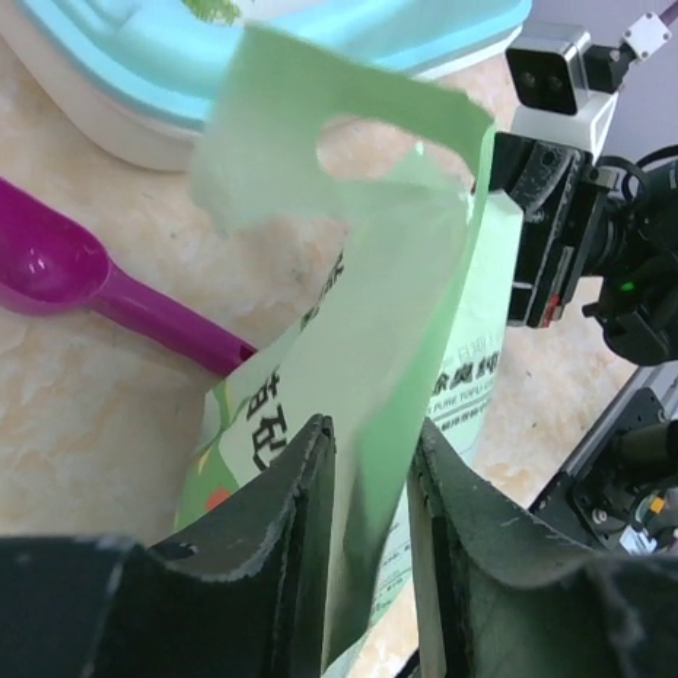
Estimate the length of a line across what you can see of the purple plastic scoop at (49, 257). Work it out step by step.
Physical size: about 5.9 cm
Endpoints: (17, 311), (71, 221)
Apparent size = sqrt((71 - 17)^2 + (311 - 221)^2) = 105 px
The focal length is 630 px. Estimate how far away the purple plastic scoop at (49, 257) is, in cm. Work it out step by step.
Distance from the camera = focal length * physical size / apparent size = 630 * 5.9 / 105 = 35.4 cm
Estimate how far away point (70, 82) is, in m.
0.348
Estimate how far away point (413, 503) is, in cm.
13.2
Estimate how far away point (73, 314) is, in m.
0.370
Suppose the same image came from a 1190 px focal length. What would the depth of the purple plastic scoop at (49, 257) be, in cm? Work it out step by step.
Distance from the camera = focal length * physical size / apparent size = 1190 * 5.9 / 105 = 66.9 cm
